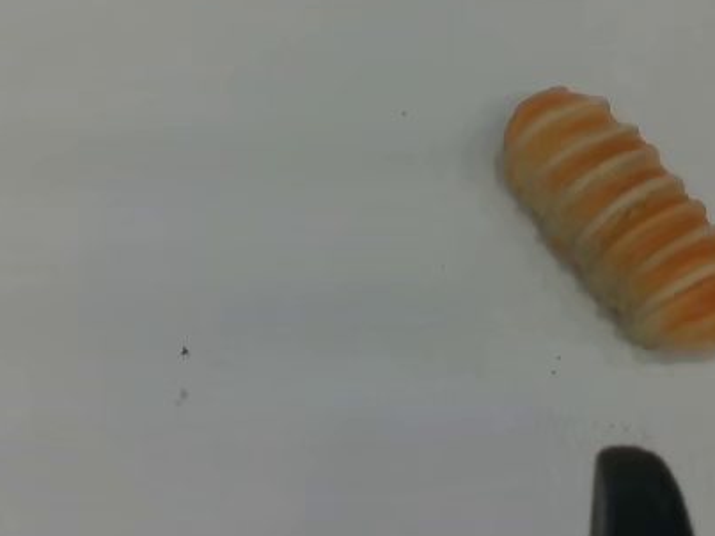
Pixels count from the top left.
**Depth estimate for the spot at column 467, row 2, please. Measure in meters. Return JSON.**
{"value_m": 0.579}

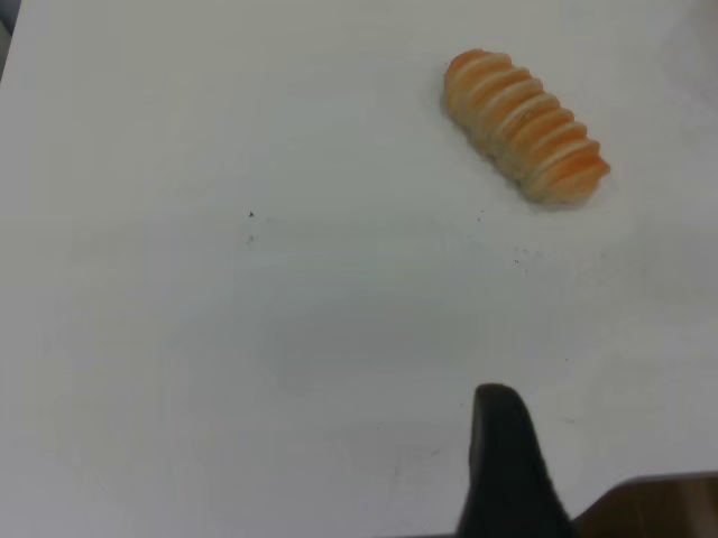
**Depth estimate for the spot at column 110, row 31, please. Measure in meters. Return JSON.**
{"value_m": 0.589}

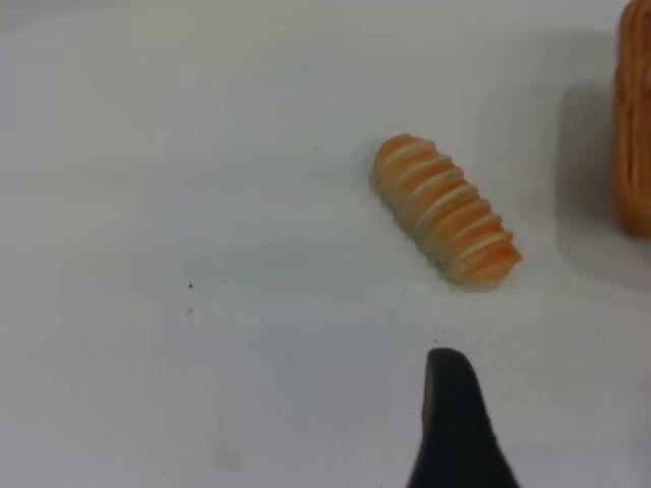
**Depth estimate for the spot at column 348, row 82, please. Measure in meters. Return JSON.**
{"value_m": 0.578}

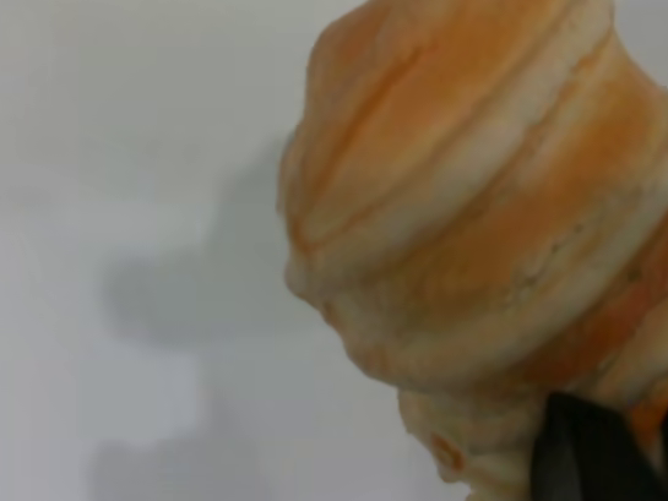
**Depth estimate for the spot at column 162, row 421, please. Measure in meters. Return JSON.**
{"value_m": 0.254}

